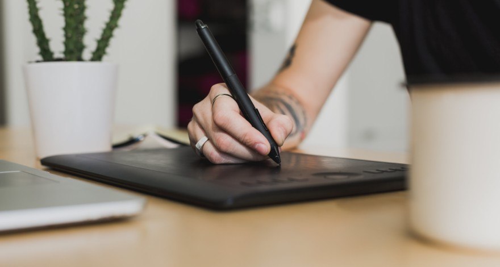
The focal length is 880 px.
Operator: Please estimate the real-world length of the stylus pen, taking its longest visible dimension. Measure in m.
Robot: Roughly 0.158 m
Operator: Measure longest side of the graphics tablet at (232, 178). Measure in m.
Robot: Roughly 0.303 m
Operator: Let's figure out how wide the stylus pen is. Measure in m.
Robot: Roughly 0.012 m
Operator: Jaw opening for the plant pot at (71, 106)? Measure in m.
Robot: Roughly 0.106 m
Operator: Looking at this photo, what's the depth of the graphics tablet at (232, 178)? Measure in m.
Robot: Roughly 0.721 m
